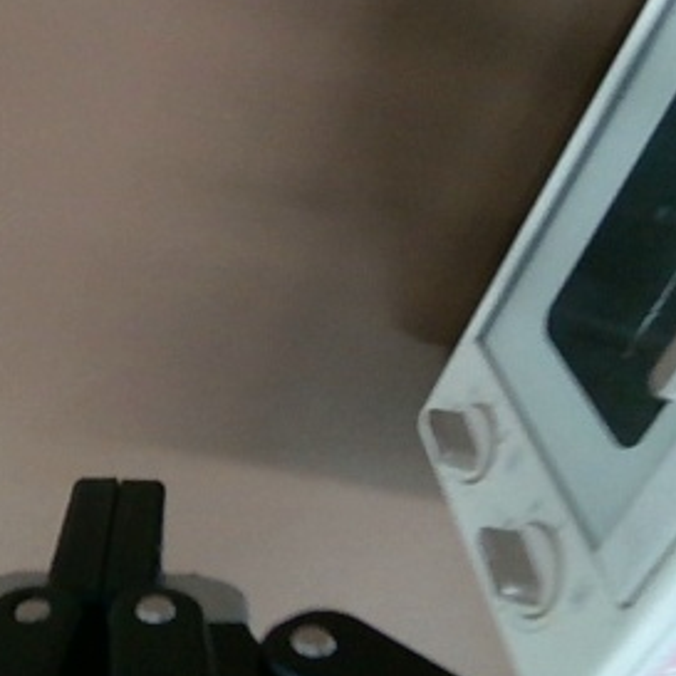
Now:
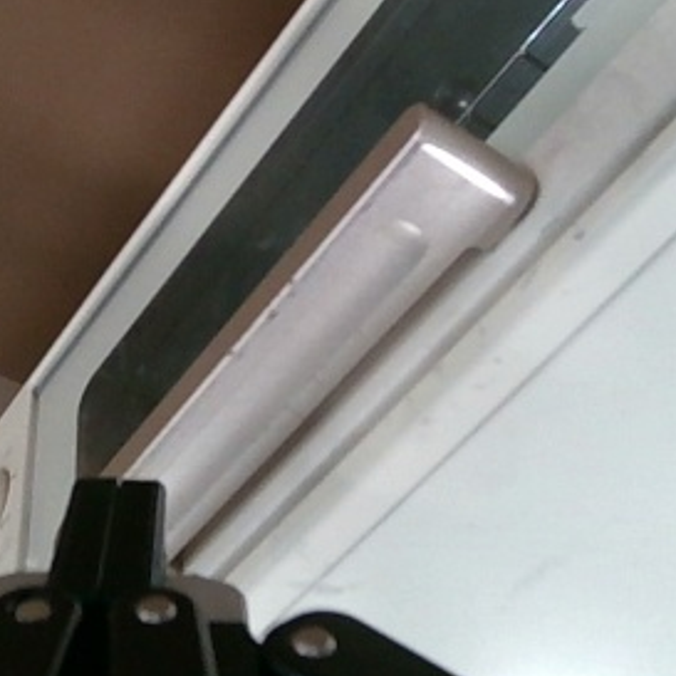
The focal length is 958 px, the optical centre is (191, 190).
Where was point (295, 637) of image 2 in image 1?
on the gripper
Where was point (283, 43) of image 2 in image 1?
[652, 11]
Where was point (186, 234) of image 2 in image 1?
[608, 176]
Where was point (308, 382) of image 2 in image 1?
out of view
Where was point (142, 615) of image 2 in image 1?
on the gripper
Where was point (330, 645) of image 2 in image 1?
on the gripper
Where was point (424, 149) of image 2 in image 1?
out of view
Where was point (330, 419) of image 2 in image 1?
out of view
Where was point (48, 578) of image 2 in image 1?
on the gripper
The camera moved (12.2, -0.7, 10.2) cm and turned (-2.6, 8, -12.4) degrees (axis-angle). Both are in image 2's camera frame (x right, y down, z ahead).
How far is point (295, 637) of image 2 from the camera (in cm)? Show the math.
Same point in image 1: it moves with the camera, so can't triangulate
Estimated depth ≈ 10.2 cm
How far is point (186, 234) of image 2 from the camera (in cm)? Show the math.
Same point in image 1: (608, 176)
Lens distortion: small
Corrected for the turn = (608, 176) rotated by (2.6, -8, 12.4) degrees = (456, 206)
Parallax in x = 456 - 186 = 270 px
Pixels from centre = 456 - 191 = 265 px
Depth = (focal length × move right - pixels from centre × move ahead) / parallax = (958 × 12.2 - 265 × 10.2) / 270 = (11687.6 - 2703) / 270 = 8984.6 / 270 = 33.3 cm
